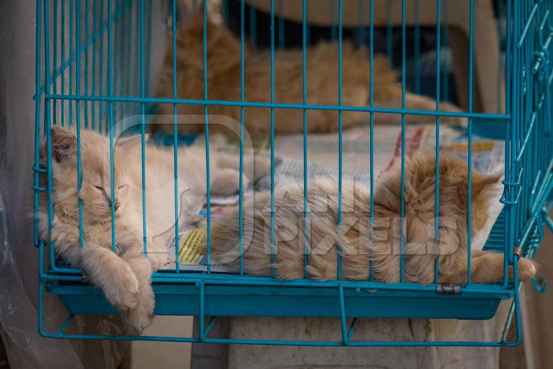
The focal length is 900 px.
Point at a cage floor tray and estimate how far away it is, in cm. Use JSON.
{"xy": [288, 301], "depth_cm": 90.6}
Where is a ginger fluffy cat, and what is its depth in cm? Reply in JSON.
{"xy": [359, 229], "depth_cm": 88.6}
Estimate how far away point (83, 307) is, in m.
0.916
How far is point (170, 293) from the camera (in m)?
0.897
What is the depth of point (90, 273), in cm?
85.4
